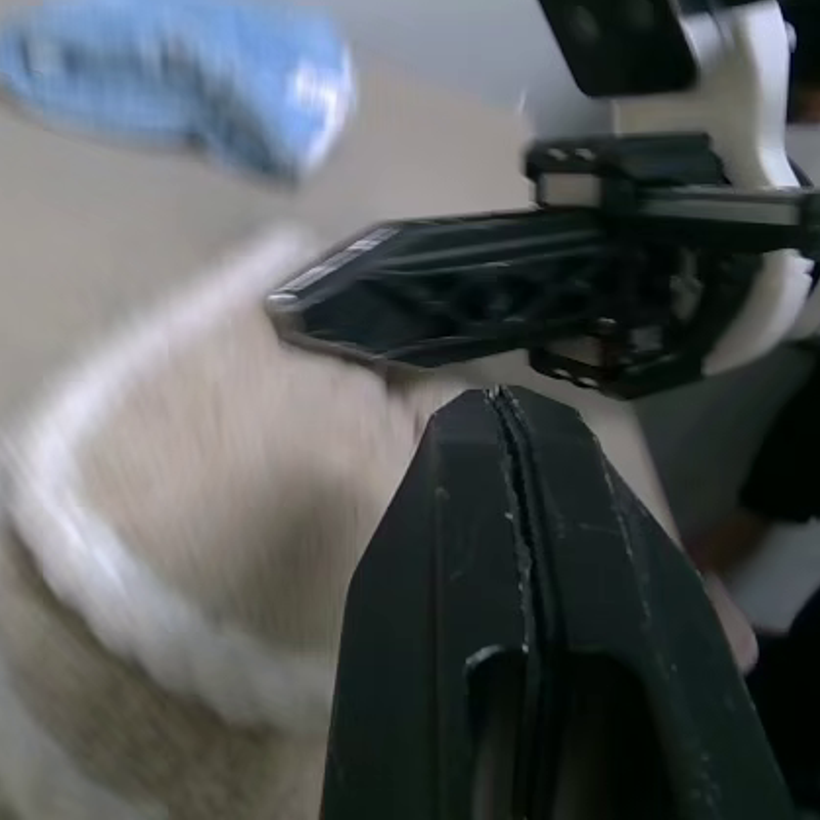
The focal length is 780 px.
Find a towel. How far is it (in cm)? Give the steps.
Position in the image: (141, 55)
Edges: (3, 20), (351, 106)
Size in the image = sqrt((351 - 3)^2 + (106 - 20)^2) = 358 px
Real size: about 15.0 cm
Depth = focal length * real size / size in the image = 780 * 15.0 / 358 = 32.7 cm
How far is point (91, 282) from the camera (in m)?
0.237
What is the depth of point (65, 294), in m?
0.228
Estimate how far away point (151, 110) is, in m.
0.346
